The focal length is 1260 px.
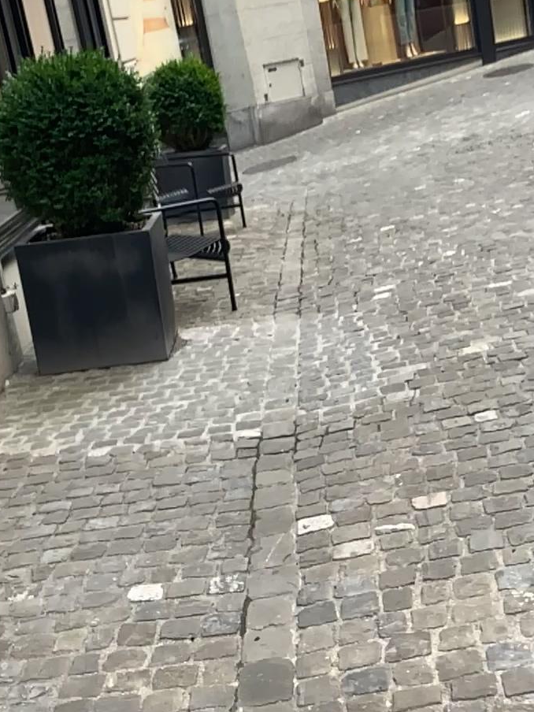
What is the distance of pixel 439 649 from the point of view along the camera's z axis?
2.69 m

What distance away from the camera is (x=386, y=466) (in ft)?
12.3

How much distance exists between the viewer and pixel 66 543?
143 inches

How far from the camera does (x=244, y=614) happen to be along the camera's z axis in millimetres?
3048

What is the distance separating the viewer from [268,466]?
13.0ft

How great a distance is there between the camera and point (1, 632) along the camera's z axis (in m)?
3.15

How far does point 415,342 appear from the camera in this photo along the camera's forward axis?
4899mm
